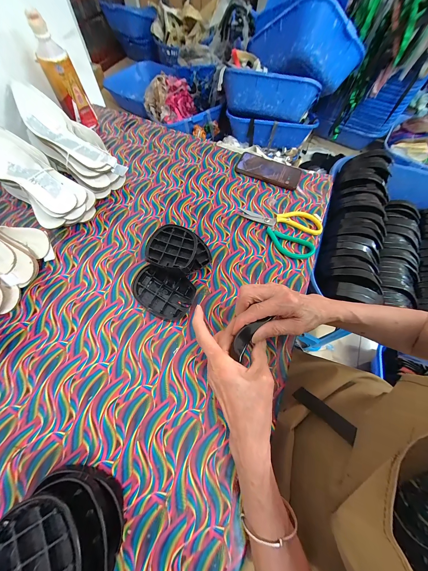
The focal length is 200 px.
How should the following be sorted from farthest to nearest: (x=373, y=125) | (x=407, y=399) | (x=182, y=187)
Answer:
(x=373, y=125) > (x=182, y=187) > (x=407, y=399)

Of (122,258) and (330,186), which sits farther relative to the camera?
(330,186)

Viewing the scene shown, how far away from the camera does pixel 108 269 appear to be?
0.393m

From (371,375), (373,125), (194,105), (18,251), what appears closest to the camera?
(18,251)

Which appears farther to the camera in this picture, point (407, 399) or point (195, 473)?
point (195, 473)

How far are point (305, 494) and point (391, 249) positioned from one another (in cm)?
66.5

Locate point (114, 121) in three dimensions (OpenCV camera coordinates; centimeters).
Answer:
(-29.5, -48.7, 59.6)

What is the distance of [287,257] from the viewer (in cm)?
42.0

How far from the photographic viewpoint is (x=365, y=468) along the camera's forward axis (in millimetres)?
231

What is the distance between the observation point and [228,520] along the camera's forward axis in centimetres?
25.2

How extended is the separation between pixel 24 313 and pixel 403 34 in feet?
8.890

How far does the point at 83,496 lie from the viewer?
0.235 meters

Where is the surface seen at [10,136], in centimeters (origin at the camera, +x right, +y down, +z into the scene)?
(-43.4, -31.6, 42.6)

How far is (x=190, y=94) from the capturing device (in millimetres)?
1492

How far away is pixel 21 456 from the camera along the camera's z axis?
0.274 m

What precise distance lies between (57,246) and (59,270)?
0.199 ft

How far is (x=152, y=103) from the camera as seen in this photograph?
59.47 inches

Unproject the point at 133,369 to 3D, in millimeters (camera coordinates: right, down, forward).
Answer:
(-128, 135, 321)

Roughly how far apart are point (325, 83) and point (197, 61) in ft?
4.237

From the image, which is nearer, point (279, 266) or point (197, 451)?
point (197, 451)

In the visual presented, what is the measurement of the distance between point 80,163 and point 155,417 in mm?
523

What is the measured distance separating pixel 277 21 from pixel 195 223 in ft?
6.196

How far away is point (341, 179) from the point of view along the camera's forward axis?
621 millimetres
